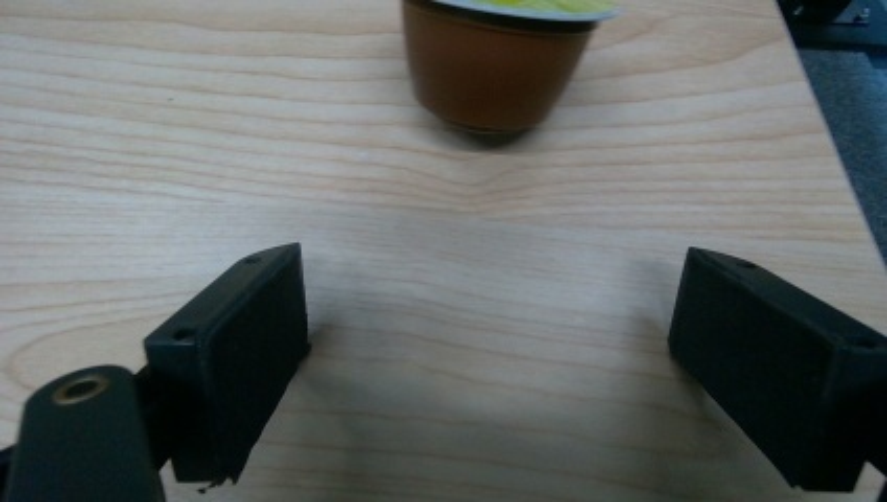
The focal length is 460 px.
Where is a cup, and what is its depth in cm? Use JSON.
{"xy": [490, 59], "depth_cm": 10.0}
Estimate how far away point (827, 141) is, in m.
0.127
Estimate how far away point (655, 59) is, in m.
0.143
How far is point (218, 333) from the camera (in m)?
0.060
